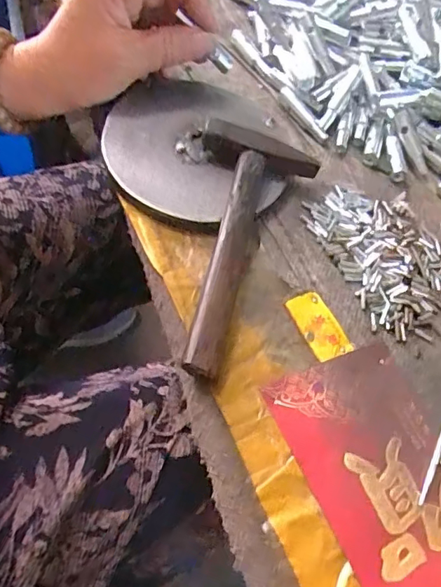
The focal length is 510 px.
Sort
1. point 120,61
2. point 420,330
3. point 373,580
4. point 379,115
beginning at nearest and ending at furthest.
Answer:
point 373,580 < point 420,330 < point 120,61 < point 379,115

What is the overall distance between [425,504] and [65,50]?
1.153ft

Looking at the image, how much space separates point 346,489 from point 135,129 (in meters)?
0.266

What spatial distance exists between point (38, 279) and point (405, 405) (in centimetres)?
36.2

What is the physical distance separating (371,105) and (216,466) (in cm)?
29.3

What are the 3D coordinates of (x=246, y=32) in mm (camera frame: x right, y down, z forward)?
(22, -212, 442)

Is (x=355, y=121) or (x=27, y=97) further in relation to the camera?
(x=355, y=121)

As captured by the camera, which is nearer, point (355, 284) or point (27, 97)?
point (355, 284)

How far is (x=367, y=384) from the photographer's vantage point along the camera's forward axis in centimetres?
29.5

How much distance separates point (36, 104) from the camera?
14.47 inches

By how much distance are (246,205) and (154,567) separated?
39.8 centimetres

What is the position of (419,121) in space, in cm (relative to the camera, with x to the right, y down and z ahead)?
(15.0, -12.8, 39.5)

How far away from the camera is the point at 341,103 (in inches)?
15.82

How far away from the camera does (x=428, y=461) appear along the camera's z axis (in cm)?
27.2

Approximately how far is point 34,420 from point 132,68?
0.283m

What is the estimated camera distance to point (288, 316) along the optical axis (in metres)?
0.310

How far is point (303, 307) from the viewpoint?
0.315 metres

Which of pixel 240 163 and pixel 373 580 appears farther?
pixel 240 163

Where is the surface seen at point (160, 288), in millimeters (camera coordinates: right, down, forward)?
(-36, -2, 310)

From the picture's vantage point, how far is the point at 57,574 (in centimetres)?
36.3

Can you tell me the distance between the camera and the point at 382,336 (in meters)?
0.315

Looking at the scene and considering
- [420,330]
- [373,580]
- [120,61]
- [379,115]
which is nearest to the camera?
[373,580]

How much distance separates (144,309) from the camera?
3.131ft
